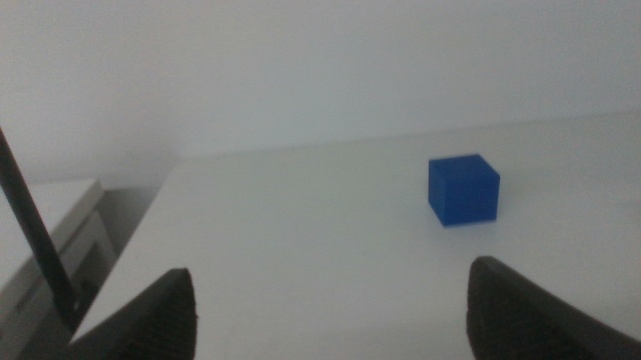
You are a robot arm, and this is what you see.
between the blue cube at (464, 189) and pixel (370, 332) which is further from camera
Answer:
blue cube at (464, 189)
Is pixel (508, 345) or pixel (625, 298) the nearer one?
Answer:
pixel (508, 345)
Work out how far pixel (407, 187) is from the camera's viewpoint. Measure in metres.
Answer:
0.520
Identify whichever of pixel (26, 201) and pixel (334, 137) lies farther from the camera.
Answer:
pixel (334, 137)
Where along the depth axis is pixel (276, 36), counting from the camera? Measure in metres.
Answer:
0.581
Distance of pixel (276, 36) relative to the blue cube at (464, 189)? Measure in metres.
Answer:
0.314
